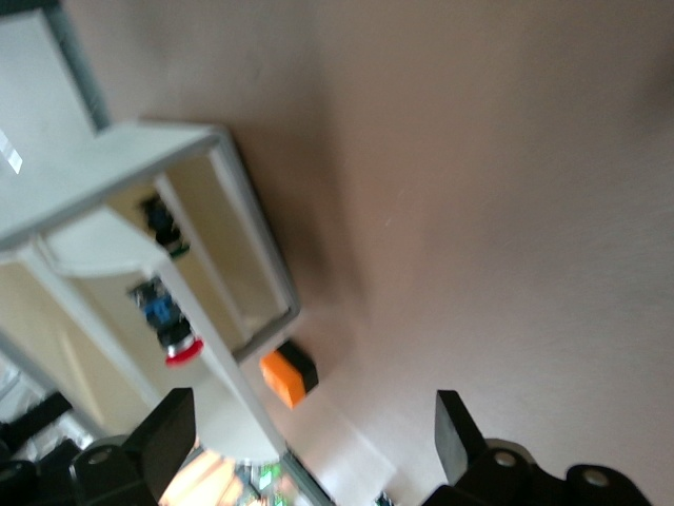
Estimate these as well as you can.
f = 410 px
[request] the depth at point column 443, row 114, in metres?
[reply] 0.243 m
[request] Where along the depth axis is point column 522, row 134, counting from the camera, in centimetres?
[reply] 21.4 cm
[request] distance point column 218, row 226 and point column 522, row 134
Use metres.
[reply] 0.409 m
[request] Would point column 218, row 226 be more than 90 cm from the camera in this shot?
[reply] no
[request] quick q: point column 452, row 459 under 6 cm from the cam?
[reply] no
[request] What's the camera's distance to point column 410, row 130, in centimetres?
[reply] 26.8 cm
